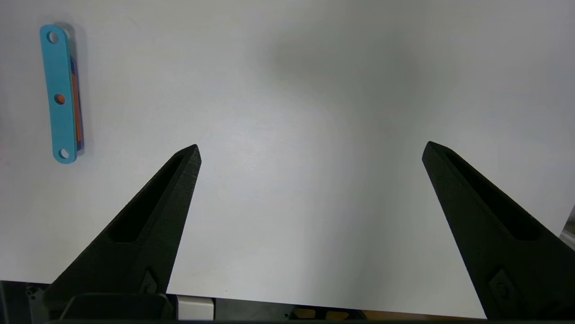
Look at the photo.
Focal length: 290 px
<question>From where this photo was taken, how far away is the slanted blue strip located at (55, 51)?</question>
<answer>Around 23.9 centimeters.</answer>
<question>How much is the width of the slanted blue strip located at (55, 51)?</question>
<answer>Around 2.1 centimeters.</answer>
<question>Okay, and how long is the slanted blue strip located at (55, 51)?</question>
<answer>Around 11.7 centimeters.</answer>
